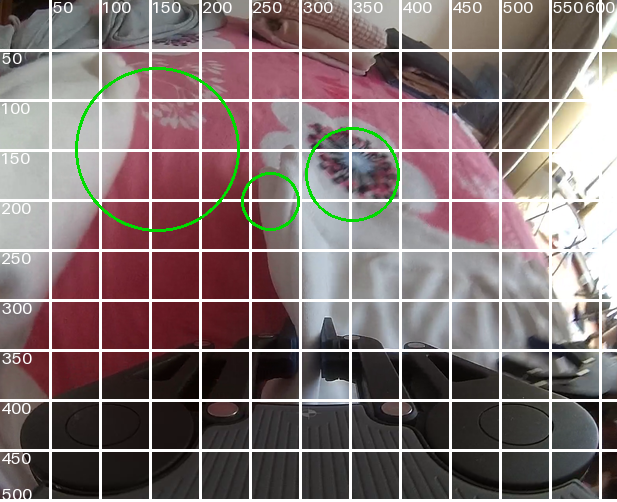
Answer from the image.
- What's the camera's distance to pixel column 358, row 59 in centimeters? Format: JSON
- {"value_cm": 54.5}
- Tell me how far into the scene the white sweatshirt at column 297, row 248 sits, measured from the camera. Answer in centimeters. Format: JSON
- {"value_cm": 15.4}
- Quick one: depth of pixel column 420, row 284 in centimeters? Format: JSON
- {"value_cm": 25.8}
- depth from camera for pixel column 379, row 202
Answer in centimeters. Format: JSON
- {"value_cm": 31.4}
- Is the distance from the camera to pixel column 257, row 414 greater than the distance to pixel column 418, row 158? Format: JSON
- {"value": false}
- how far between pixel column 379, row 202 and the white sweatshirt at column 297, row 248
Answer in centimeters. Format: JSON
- {"value_cm": 18.7}
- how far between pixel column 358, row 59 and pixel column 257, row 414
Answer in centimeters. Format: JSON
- {"value_cm": 67.5}
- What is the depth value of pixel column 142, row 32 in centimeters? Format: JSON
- {"value_cm": 32.8}
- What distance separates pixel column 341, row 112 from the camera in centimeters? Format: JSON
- {"value_cm": 41.6}
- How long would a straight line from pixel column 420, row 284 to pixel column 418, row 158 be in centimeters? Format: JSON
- {"value_cm": 25.4}
